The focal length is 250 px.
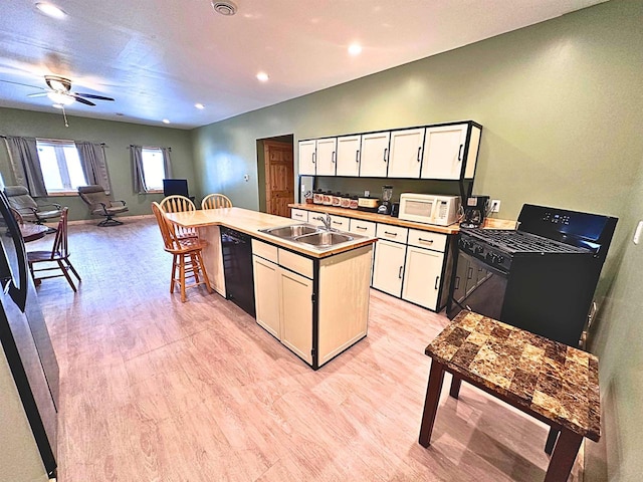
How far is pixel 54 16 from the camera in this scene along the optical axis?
2.15 m

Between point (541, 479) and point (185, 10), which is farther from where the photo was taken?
point (185, 10)

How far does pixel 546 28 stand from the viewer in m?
2.10

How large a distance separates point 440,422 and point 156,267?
3.97 m

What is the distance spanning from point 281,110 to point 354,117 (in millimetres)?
1771

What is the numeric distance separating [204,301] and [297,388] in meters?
1.63

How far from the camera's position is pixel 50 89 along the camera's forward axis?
13.0ft

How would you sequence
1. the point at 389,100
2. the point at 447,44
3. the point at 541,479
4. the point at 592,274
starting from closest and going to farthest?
the point at 541,479
the point at 592,274
the point at 447,44
the point at 389,100

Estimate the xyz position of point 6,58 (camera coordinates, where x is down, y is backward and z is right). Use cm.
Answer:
(-216, -300, -373)

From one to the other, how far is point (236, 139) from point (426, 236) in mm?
5240

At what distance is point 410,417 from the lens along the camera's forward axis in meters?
1.51

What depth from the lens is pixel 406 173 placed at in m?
2.80

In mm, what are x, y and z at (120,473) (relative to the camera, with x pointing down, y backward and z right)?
(1105, -1204, -957)

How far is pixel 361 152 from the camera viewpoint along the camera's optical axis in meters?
3.18

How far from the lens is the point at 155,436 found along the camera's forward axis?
1380mm

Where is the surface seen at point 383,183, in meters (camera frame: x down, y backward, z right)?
(-0.79, -3.46, 0.84)

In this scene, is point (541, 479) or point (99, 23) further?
point (99, 23)

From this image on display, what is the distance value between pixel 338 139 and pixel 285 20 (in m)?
1.46

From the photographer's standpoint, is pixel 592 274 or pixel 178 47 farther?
pixel 178 47

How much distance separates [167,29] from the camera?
90.7 inches

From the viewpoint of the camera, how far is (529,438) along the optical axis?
4.61ft

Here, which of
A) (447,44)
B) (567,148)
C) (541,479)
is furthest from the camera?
(447,44)

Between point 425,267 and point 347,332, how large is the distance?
1.12 metres
